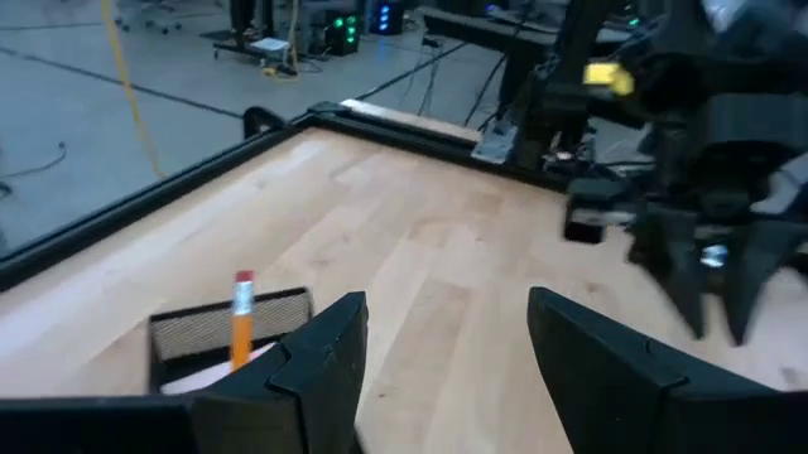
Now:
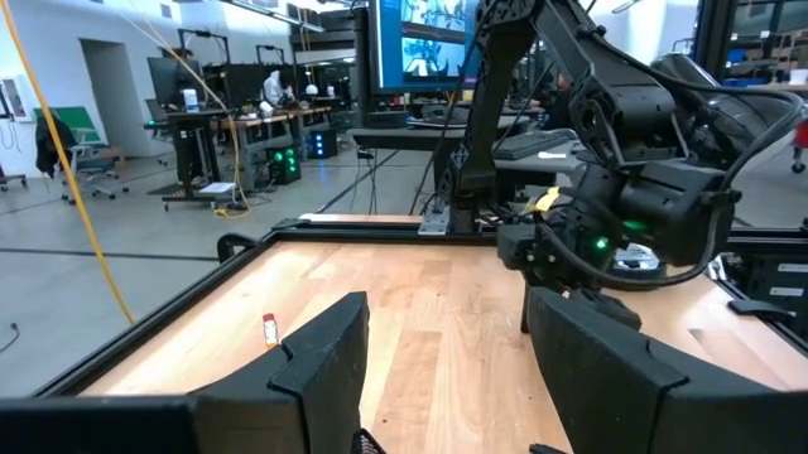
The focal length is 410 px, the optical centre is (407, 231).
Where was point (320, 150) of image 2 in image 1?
[383, 25]
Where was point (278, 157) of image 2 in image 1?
[338, 23]
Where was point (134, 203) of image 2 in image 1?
[185, 43]
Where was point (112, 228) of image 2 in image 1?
[161, 66]
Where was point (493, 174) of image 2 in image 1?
[582, 102]
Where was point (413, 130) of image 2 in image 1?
[492, 23]
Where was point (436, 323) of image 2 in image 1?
[468, 277]
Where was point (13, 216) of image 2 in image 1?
[72, 30]
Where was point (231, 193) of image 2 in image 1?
[283, 53]
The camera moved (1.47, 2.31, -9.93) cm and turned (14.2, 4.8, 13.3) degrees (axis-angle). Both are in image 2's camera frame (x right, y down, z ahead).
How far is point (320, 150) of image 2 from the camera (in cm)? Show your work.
In image 1: (383, 25)
Lens distortion: small
Corrected for the turn = (383, 25) rotated by (-14.2, -4.8, -13.3) degrees = (320, 152)
Shift in y = 152 - 150 = 2 px, too small to triangulate
Estimated depth ~ 564.6 cm
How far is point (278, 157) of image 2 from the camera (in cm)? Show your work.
In image 1: (338, 23)
Lens distortion: small
Corrected for the turn = (338, 23) rotated by (-14.2, -4.8, -13.3) degrees = (277, 158)
Shift in x = 277 - 278 = -1 px, too small to triangulate
Estimated depth ~ 479.0 cm
